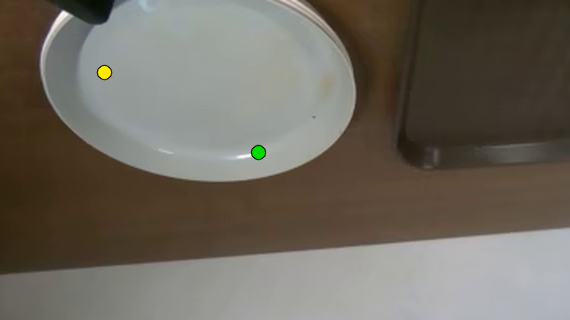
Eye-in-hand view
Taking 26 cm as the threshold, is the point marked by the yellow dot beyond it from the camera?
Yep.
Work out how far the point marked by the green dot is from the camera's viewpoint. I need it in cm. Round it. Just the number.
41
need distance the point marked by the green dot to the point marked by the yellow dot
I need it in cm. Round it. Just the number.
12
